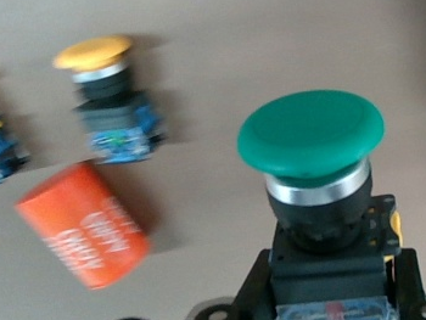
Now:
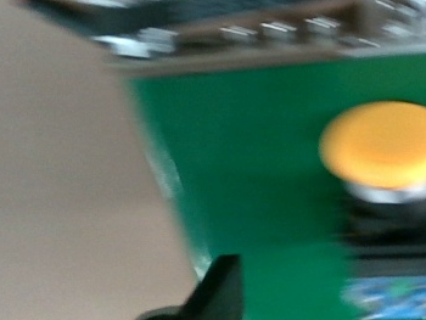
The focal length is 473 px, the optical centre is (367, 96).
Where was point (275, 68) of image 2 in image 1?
out of view
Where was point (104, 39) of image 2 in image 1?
out of view
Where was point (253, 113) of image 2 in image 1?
out of view
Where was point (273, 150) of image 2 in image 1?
out of view
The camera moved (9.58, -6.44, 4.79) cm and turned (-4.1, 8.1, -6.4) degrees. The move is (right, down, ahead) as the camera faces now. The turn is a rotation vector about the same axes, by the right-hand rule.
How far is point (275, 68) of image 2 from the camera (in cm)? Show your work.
Same point in image 1: out of view, so can't triangulate
Depth ≈ 15.6 cm
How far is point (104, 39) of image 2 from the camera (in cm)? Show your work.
Same point in image 1: out of view, so can't triangulate
Depth ≈ 15.4 cm
